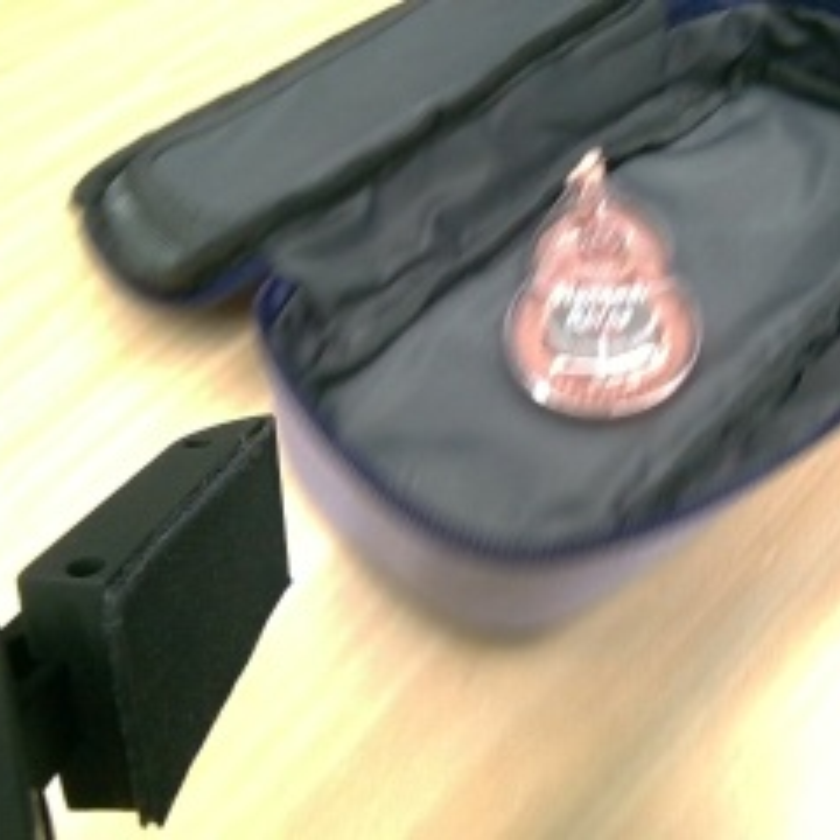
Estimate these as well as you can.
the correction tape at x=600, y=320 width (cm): 5.3
